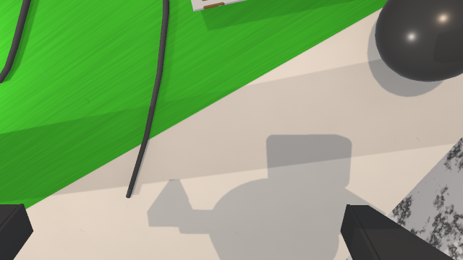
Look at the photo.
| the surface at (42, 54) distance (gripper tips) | 0.155 metres |
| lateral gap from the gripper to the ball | 0.097 metres right |
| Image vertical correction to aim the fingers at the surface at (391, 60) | Up |
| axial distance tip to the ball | 0.066 metres |
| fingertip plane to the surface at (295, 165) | 0.115 metres |
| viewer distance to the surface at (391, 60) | 0.156 metres |
